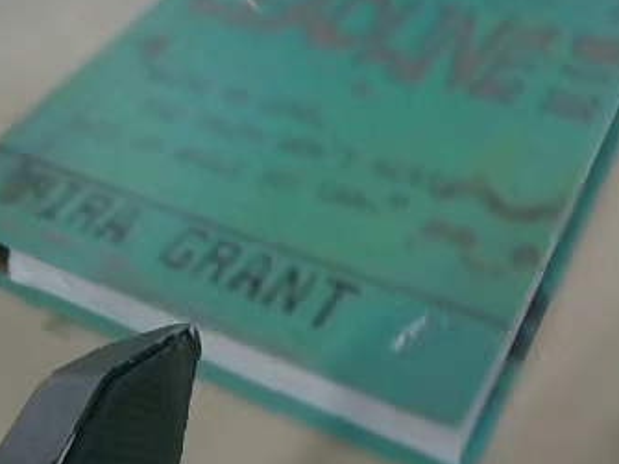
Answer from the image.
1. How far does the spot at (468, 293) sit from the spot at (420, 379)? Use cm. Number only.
2.4
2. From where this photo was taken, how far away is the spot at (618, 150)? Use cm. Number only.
21.9
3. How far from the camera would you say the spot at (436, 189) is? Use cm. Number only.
18.4
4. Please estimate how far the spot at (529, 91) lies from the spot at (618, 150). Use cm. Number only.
4.2
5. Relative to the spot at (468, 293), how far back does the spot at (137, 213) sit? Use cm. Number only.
3.9
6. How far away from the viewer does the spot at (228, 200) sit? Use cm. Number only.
19.5
